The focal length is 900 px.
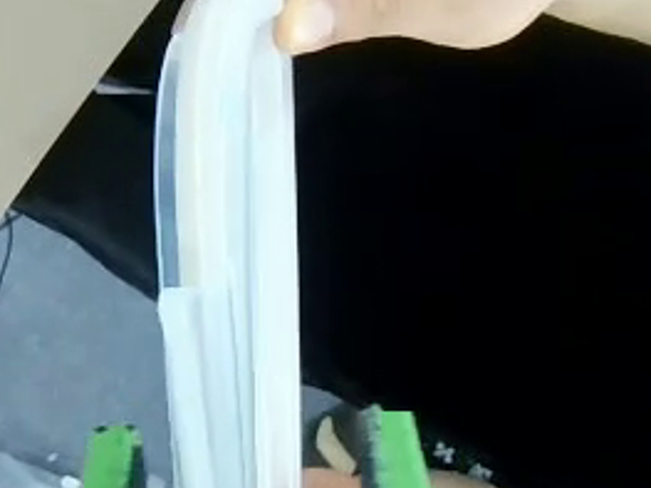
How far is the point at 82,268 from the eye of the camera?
1.734 metres

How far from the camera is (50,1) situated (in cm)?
51.6

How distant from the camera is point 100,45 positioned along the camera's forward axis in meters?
0.552

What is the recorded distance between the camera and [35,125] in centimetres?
54.0

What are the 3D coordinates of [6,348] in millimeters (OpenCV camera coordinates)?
(-615, 200, 1662)

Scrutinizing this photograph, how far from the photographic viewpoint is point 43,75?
1.743ft

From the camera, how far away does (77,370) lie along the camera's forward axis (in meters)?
1.807

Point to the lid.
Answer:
(221, 229)

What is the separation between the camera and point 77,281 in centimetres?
173.6

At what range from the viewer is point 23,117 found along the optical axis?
0.532 metres

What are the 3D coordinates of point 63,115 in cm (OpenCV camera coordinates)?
(-16.5, -8.2, 55.0)
